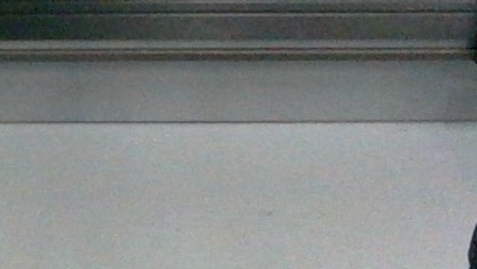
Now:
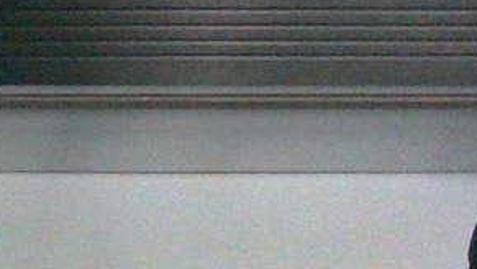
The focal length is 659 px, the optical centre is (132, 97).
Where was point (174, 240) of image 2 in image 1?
[169, 175]
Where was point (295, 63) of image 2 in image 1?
[274, 19]
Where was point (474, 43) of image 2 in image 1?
[427, 1]
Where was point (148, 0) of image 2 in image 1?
out of view
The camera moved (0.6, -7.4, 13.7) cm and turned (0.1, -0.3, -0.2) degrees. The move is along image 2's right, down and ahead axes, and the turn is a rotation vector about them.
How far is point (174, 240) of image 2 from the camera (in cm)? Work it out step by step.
Match in image 1: (169, 175)
Lens distortion: small
Without the rotation = (169, 175) rotated by (-0.1, 0.3, 0.2) degrees = (172, 176)
Shift in y = 176 - 240 = -64 px
Pixels from centre = 176 - 97 = 79 px
Depth = (focal length * move down - pixels from centre * move ahead) / shift = (659 * (-7.4) - 79 * 13.7) / (-64) = (-4876.6 - 1082.3) / (-64) = -5958.9 / (-64) = 93.1 cm
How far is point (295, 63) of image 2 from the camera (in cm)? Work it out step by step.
Match in image 1: (274, 19)
Lens distortion: small
Without the rotation = (274, 19) rotated by (-0.1, 0.3, 0.2) degrees = (278, 21)
Shift in y = 21 - 63 = -42 px
Pixels from centre = 21 - 97 = -76 px
Depth = (focal length * move down - pixels from centre * move ahead) / shift = (659 * (-7.4) - (-76) * 13.7) / (-42) = (-4876.6 - (-1041.2)) / (-42) = -3835.4 / (-42) = 91.3 cm
